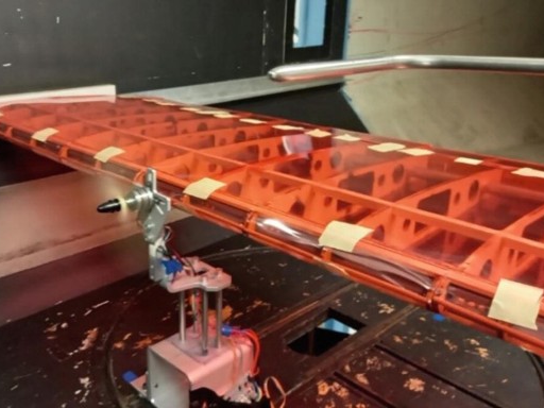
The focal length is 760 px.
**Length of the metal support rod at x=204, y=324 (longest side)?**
approximately 3.4 inches

